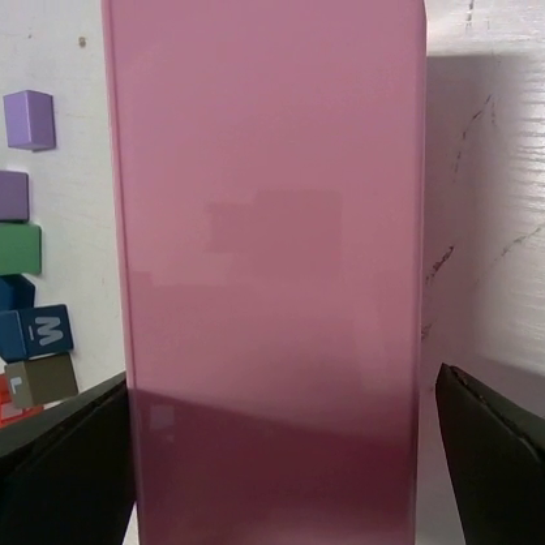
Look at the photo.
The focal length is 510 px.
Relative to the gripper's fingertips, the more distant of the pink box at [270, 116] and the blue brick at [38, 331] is the blue brick.
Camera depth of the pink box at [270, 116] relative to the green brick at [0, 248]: closer.
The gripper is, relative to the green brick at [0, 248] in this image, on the right.
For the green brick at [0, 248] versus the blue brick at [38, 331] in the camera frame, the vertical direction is up.
